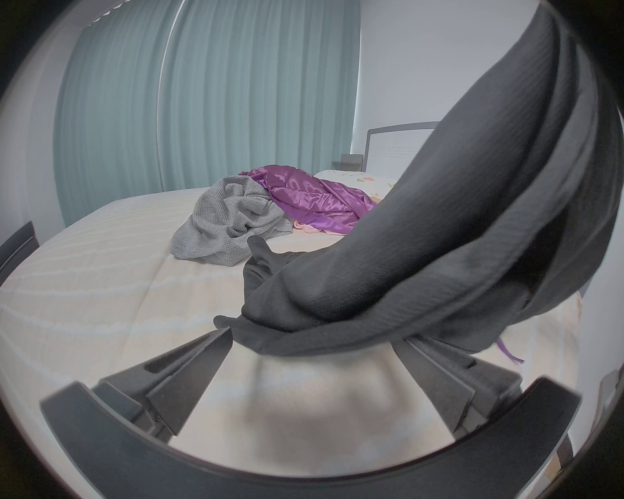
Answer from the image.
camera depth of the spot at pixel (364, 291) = 7.2cm
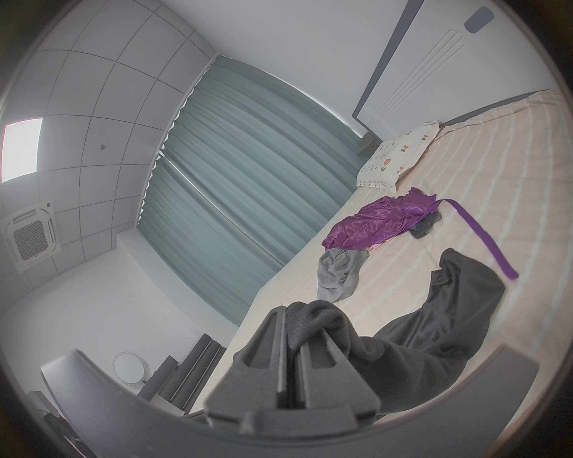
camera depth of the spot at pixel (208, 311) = 232.9cm
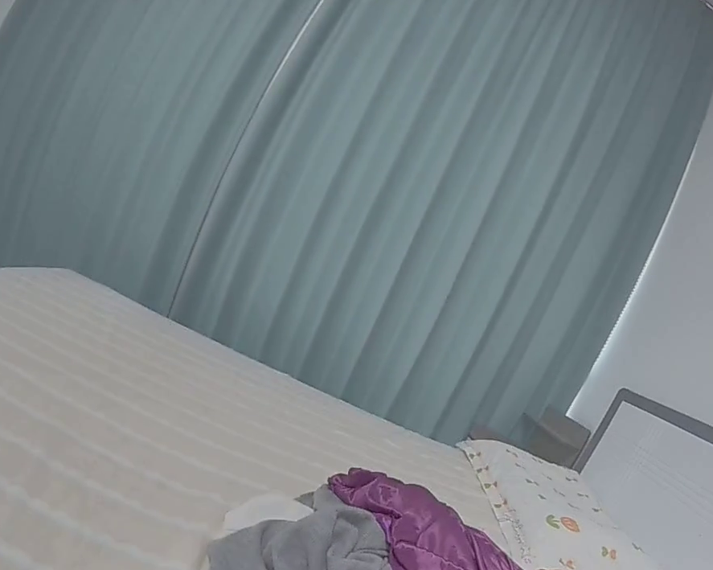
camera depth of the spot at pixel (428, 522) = 47.5cm
